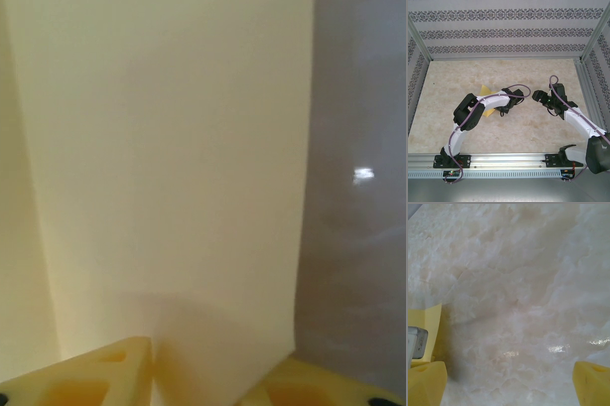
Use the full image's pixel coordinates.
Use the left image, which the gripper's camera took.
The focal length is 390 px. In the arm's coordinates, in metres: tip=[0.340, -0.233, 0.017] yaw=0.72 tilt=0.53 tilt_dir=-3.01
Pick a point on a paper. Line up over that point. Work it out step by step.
Paper: at (172, 171)
Going straight down, the gripper lands at: (188, 356)
Gap right in the picture ≈ -0.005 m
Gap up in the picture ≈ 0.044 m
Picture right, in the arm's axes = (cos(yaw), sin(yaw)) = (cos(0.72), sin(0.72)) = (0.752, 0.659)
Picture up, in the arm's axes = (-sin(yaw), cos(yaw)) = (-0.659, 0.752)
Move = gap right · picture right + gap up · picture up = -0.005 · (0.752, 0.659) + 0.044 · (-0.659, 0.752) = (-0.033, 0.030) m
Goal = tip + move = (0.340, -0.233) + (-0.033, 0.030) = (0.307, -0.203) m
Length of the move = √((-0.033)² + 0.030²) = 0.045 m
Lined up before the move (within 0.02 m)? 0.045 ≥ 0.02, so no
